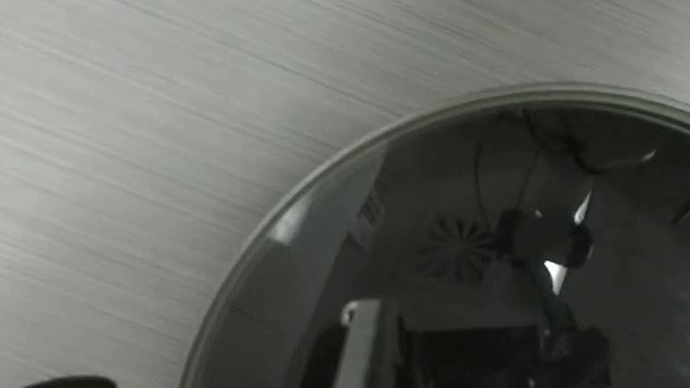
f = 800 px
How far away does the point at <33, 308> sit from the point where this was shot in millimetres?

around 367 mm

which of the point at <197, 69> and the point at <363, 216> does the camera see from farther away

the point at <197, 69>

Depth order question: does the point at <401, 132> come after the point at <67, 358> going away from the camera?

no

